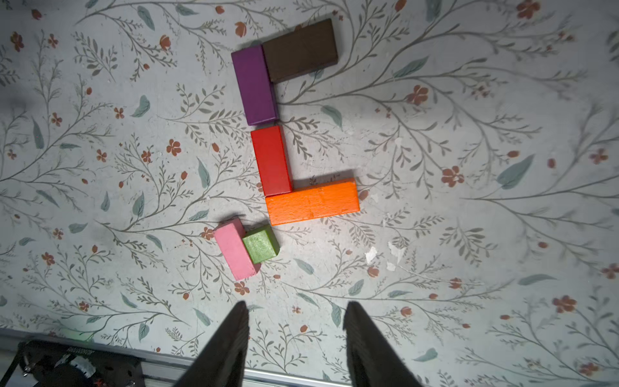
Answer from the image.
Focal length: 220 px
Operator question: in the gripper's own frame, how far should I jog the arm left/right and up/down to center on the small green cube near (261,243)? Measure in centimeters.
left 4.3, down 6.2

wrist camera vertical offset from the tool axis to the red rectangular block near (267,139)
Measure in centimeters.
up 3.6

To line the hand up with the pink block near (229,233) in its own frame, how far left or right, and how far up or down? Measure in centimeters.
left 7.7, down 5.3

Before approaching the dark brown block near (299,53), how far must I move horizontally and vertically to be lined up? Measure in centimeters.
left 0.2, up 10.2

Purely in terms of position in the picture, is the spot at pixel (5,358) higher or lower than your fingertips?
lower

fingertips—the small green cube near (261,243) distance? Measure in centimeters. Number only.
13.9

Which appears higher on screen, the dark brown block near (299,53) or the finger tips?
the dark brown block near (299,53)

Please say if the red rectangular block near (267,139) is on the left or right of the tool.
left

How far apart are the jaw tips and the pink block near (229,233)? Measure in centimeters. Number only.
15.5

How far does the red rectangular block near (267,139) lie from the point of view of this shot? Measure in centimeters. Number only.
20.3

